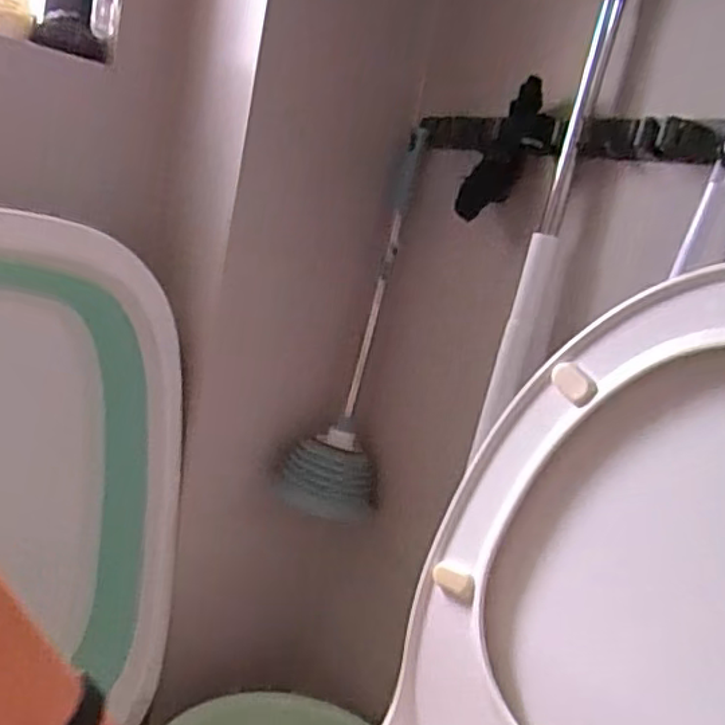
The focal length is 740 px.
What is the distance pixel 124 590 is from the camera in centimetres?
107.5

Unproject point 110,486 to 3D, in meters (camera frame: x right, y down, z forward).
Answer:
(-0.371, 0.183, 1.065)

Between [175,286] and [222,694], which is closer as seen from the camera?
[222,694]

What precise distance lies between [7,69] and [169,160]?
0.975 feet

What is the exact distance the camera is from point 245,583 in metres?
1.06

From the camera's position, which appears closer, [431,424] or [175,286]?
[431,424]

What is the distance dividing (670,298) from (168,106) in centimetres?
85.7

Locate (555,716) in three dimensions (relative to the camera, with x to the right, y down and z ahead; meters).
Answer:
(0.129, 0.238, 0.491)

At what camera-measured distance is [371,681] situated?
101.6 cm

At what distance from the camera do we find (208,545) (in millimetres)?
1073

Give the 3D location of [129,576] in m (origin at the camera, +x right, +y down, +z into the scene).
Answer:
(-0.350, 0.321, 1.077)

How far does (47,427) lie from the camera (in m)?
1.03

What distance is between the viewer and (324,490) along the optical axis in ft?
3.44

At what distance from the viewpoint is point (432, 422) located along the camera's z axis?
103.8 cm

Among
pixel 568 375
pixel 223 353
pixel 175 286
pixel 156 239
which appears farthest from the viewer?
pixel 223 353

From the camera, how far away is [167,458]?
3.483ft

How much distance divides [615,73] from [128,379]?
704mm

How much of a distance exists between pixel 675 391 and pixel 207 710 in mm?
801

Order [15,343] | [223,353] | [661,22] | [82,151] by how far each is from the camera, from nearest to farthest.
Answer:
1. [661,22]
2. [15,343]
3. [82,151]
4. [223,353]

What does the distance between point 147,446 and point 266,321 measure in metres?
0.56

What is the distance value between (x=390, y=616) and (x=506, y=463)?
1.690ft

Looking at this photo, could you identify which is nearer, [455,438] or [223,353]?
[455,438]

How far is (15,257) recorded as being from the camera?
0.89 m
